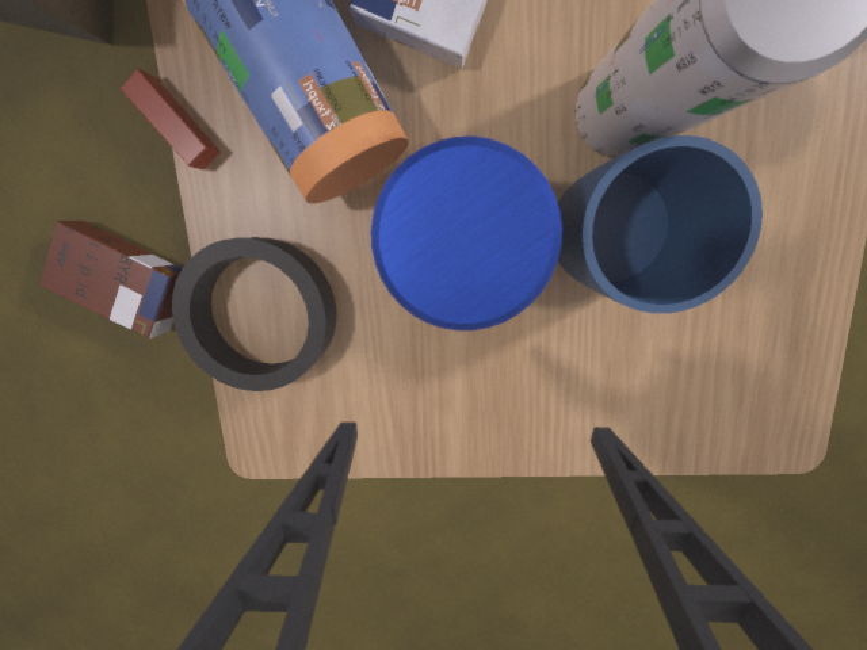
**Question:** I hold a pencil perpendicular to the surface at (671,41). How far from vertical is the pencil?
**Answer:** 90°

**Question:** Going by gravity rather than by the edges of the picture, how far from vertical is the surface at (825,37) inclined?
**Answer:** 90°

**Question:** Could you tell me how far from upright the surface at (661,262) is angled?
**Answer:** 4°

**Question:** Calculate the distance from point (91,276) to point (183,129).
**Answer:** 11.1 centimetres

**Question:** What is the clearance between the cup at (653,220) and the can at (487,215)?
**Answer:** 1.7 centimetres

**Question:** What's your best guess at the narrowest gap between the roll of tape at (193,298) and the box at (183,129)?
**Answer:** 4.7 centimetres

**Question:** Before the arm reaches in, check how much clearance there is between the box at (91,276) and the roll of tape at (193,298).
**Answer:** 0.6 centimetres

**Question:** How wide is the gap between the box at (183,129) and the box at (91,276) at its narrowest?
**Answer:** 6.6 centimetres

